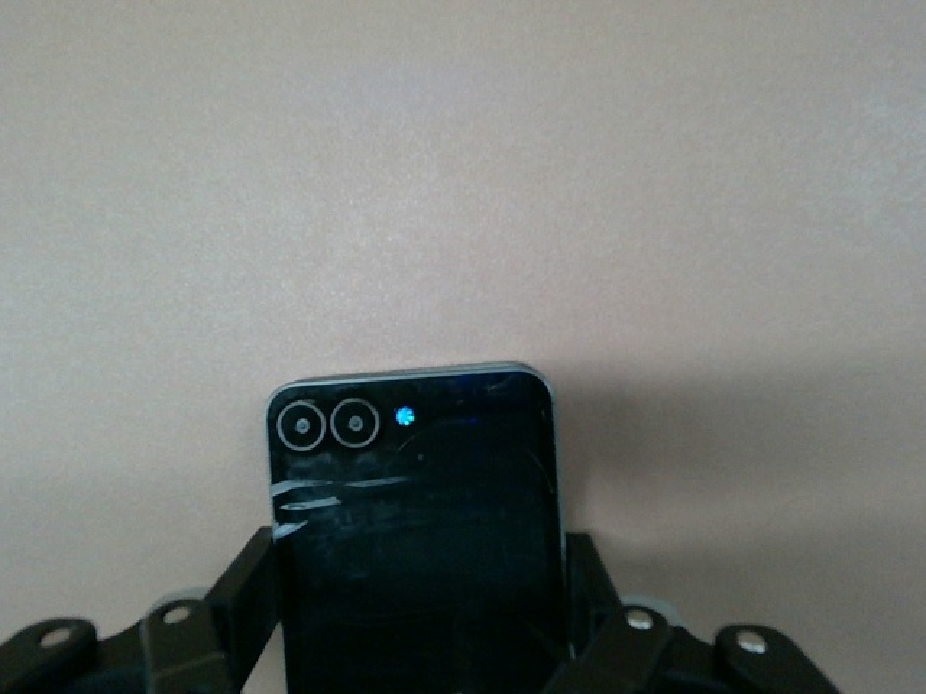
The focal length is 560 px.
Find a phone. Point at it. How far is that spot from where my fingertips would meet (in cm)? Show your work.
Where the fingertips would meet: pixel (429, 552), depth: about 16.4 cm
Phone: pixel (420, 538), depth: about 14.1 cm
Forward = object depth - fingertip depth = 14.1 - 16.4 = -2.3 cm
Right of the fingertips: about -0.1 cm
Down from the fingertips: about -1.2 cm
Total distance = sqrt(forward^2 + right^2 + down^2) = sqrt((-2.3)^2 + (-0.1)^2 + (-1.2)^2) = 2.6 cm
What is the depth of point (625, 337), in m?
0.150
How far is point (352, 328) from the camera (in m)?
0.155
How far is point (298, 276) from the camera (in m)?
0.156
